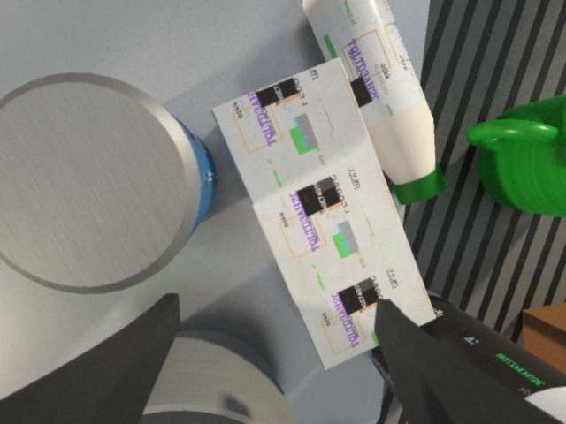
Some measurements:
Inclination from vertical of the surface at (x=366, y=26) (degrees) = 82°
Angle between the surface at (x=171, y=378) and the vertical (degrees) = 2°
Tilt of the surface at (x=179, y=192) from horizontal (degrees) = 0°
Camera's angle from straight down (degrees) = 10°
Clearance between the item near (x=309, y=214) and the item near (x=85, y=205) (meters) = 0.01 m
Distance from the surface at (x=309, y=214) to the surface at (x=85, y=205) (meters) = 0.10 m
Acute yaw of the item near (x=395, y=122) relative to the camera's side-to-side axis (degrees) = 64°
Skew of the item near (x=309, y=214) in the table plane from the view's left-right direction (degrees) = 67°
